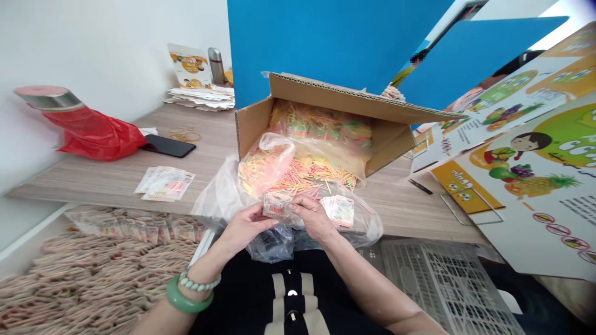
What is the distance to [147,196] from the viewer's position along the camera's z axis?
34.8cm

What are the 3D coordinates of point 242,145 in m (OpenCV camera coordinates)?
(-0.127, -0.072, 0.365)

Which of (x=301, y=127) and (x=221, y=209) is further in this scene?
(x=301, y=127)

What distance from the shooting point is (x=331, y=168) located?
0.510 meters

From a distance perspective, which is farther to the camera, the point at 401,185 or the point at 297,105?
the point at 401,185

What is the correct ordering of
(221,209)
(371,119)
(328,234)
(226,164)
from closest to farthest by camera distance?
(328,234) < (221,209) < (226,164) < (371,119)

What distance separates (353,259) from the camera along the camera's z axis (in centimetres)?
26.6

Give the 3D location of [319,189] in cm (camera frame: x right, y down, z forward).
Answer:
(8.4, 9.6, 46.9)

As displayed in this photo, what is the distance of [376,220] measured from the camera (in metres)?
0.431

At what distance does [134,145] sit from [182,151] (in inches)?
4.22

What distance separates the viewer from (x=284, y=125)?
46.1 cm

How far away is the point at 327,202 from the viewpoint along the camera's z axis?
442mm

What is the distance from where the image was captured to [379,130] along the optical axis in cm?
52.9

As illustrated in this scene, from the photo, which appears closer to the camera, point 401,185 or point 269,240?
point 269,240

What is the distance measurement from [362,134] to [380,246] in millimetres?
1125

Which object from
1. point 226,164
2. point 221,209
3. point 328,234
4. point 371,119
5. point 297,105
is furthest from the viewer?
point 371,119

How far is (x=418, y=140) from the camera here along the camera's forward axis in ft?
2.823

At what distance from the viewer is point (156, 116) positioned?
56.8cm

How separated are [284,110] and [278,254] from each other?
537mm

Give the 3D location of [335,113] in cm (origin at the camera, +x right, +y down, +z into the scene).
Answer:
(15.0, -25.5, 51.6)

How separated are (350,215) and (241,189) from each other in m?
0.329

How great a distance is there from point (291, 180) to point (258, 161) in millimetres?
127

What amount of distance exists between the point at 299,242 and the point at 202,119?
28.75 inches
